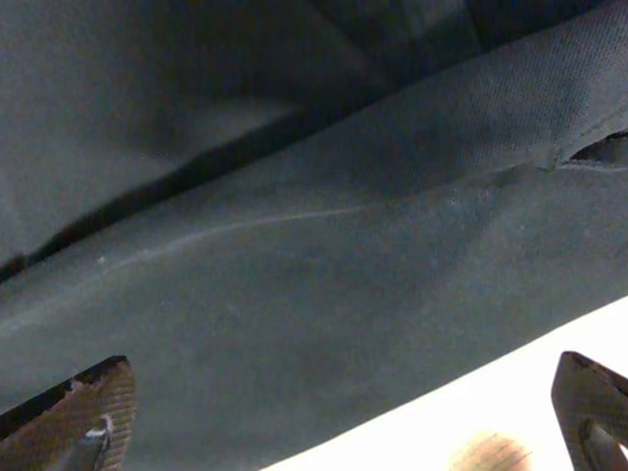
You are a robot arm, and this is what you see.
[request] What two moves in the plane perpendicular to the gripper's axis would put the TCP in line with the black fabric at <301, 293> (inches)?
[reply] 0.6 left / 0.8 down
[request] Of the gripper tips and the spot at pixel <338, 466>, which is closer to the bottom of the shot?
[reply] the spot at pixel <338, 466>
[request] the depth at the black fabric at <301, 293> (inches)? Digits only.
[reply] 6.7
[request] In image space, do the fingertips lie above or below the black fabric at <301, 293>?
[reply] below
